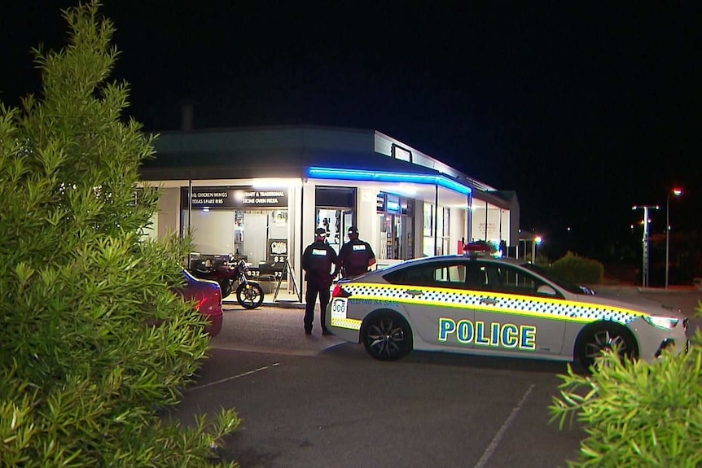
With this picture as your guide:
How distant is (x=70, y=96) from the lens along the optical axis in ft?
9.72

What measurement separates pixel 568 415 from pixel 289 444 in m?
3.07

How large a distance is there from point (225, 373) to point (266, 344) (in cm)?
248

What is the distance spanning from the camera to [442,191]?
2294 cm

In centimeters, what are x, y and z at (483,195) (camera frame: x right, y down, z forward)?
(496, -143, 2775)

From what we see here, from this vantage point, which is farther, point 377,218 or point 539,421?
point 377,218

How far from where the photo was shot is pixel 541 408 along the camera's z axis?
26.2ft

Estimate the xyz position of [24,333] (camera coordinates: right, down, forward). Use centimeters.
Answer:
(-114, 35, 260)

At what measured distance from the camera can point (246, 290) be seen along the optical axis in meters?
17.8

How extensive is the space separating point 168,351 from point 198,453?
1.63ft

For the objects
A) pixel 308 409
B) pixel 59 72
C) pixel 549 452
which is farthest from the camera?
pixel 308 409

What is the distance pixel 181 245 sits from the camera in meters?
3.16

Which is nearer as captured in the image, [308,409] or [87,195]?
[87,195]

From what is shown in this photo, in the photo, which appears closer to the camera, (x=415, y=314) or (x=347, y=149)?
(x=415, y=314)

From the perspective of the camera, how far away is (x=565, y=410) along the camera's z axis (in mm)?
2734

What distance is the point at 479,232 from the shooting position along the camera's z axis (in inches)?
1469

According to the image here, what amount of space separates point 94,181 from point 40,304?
23.2 inches

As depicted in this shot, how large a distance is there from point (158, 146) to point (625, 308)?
18813 millimetres

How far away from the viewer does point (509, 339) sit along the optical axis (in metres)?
9.95

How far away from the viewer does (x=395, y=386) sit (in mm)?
8945

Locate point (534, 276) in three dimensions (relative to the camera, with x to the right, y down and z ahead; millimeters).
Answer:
(2491, 574, 10047)

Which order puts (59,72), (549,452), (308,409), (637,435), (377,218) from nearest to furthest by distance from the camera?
(637,435)
(59,72)
(549,452)
(308,409)
(377,218)

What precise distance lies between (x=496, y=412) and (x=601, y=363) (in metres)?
5.15
